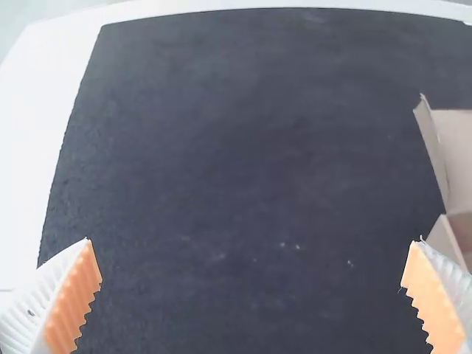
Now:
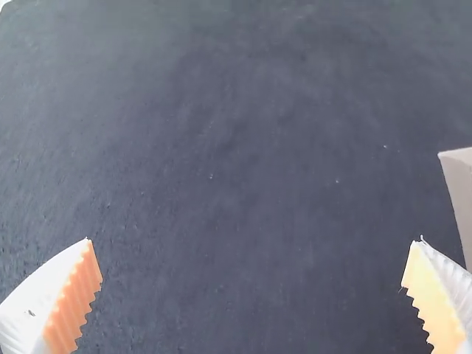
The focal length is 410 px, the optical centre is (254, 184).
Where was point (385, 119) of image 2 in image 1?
[390, 122]
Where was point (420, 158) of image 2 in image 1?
[411, 143]
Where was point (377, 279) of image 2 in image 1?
[385, 200]
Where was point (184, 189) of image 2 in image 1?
[268, 147]
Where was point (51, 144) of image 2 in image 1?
[171, 117]
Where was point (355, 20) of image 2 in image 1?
[373, 66]
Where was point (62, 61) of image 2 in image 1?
[171, 71]
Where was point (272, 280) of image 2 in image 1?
[322, 194]
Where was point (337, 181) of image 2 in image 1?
[360, 150]
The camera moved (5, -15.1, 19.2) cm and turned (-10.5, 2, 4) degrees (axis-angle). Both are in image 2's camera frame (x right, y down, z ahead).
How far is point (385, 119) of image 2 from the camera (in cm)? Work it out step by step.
In image 1: (390, 122)
Lens distortion: too large to triangulate
Estimated depth ≈ 36.7 cm
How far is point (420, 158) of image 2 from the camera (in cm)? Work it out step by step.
In image 1: (411, 143)
Lens distortion: too large to triangulate
Estimated depth ≈ 34.3 cm
